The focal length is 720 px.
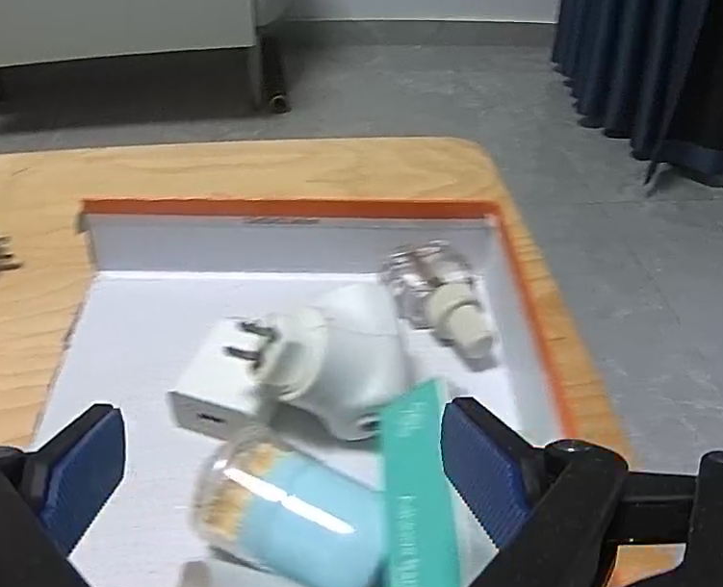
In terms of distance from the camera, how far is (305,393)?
27.3 cm

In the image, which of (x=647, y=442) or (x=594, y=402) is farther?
(x=647, y=442)

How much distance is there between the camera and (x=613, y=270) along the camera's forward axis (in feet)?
3.405

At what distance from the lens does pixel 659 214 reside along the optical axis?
1171 millimetres

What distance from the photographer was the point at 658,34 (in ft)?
3.759

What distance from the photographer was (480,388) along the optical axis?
331 millimetres

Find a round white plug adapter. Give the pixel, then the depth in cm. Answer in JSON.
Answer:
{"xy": [334, 358], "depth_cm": 27.3}

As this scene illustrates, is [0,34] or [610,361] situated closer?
[610,361]

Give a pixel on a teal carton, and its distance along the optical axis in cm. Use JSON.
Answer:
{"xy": [416, 493], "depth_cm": 21.9}

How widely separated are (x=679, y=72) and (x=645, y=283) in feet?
1.247

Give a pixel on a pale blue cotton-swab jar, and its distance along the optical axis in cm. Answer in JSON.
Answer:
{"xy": [286, 517], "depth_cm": 22.5}

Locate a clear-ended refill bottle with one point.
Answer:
[440,300]

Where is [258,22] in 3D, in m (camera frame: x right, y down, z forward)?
(-0.180, -0.488, 1.221)

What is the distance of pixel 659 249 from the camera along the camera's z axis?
108.8cm

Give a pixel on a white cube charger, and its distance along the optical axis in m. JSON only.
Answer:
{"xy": [219, 387], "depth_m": 0.292}

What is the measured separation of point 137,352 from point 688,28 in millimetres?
1079

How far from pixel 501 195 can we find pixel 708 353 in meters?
0.596

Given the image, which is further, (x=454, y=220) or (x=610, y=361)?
(x=610, y=361)

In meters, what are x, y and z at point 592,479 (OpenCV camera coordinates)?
(0.030, 0.024, 0.087)

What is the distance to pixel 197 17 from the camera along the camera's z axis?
1.154 meters

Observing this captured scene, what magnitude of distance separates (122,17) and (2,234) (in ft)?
2.809

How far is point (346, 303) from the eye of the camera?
291 millimetres
